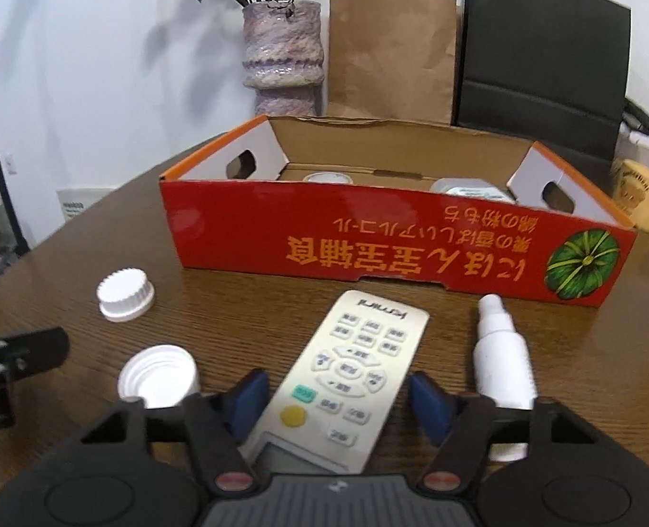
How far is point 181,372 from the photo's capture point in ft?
0.504

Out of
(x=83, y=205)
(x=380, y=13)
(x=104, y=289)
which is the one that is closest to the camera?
(x=104, y=289)

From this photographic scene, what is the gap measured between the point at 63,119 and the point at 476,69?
1.105 meters

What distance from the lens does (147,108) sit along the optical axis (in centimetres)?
72.3

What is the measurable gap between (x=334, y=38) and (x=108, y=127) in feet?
2.164

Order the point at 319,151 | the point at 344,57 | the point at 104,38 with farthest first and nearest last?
the point at 104,38
the point at 344,57
the point at 319,151

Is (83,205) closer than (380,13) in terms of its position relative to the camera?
No

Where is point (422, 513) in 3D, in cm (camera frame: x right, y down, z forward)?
(1.5, 3.9, 4.4)

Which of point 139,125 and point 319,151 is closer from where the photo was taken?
point 319,151

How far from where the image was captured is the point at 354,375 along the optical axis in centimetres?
14.8

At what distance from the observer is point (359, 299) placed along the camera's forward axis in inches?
7.36

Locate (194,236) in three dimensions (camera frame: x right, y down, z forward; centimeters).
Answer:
(-9.0, -2.0, 23.6)

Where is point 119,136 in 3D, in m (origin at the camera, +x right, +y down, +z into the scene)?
(-0.547, -0.348, 0.789)

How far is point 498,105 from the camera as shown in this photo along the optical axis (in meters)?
0.426

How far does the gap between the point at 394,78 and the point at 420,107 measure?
0.061 m

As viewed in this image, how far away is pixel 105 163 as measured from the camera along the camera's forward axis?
0.849 metres

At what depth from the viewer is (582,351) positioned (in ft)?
0.585

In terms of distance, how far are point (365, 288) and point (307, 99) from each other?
1.411 feet

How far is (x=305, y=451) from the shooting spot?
123 millimetres

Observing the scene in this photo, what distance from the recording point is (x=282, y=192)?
0.205 meters

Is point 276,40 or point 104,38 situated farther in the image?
point 104,38

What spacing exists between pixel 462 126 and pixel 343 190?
359 mm

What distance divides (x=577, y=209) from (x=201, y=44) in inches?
28.62
